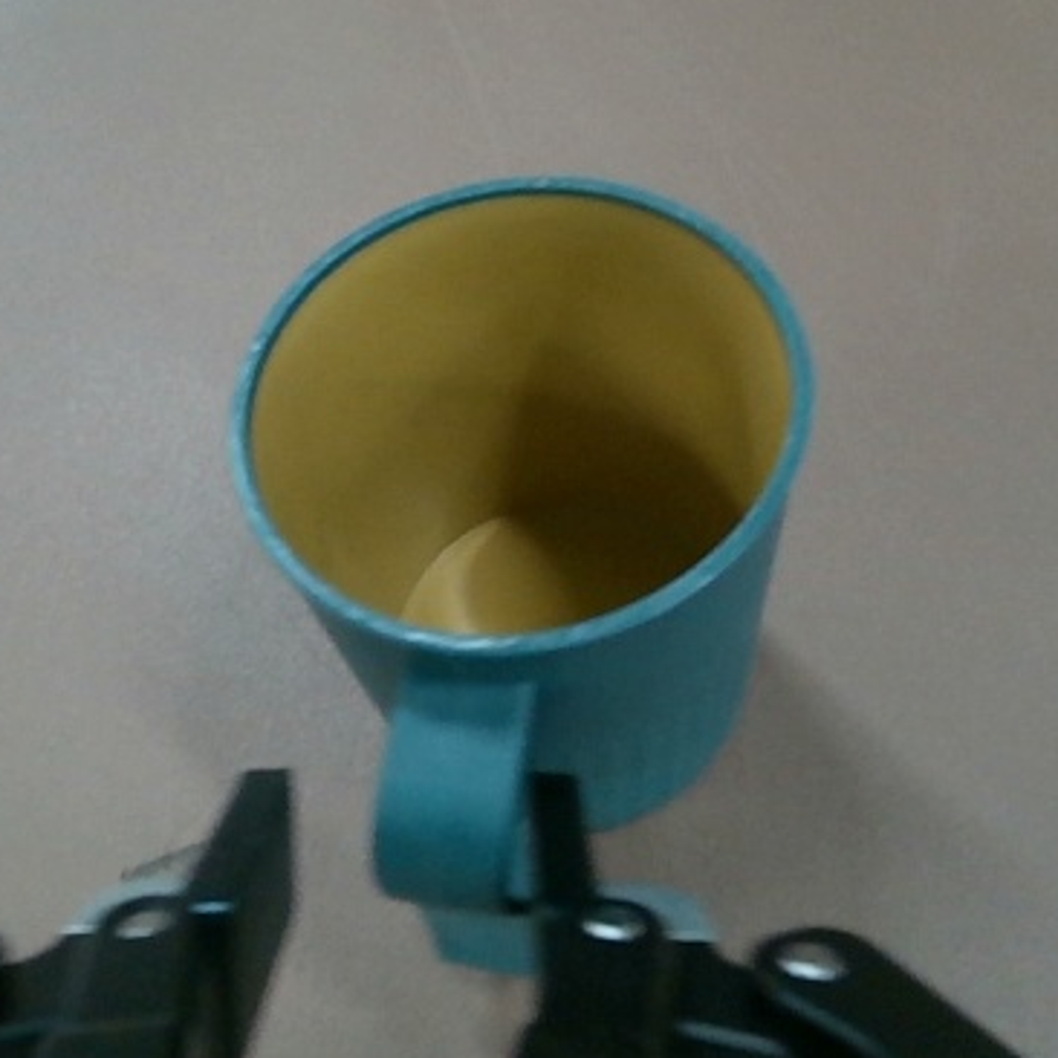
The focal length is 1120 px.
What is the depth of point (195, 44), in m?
0.39
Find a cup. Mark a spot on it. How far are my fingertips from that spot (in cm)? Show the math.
Where the fingertips would meet: at (404, 878), depth: about 16.4 cm
Cup: at (527, 406), depth: about 22.2 cm
Ahead = object depth - fingertip depth = 22.2 - 16.4 = 5.8 cm
Right of the fingertips: about 2.1 cm
Down from the fingertips: about -7.2 cm
Total distance = sqrt(ahead^2 + right^2 + down^2) = sqrt(5.8^2 + 2.1^2 + (-7.2)^2) = 9.5 cm
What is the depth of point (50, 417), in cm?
29.7
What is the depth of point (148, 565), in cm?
26.6
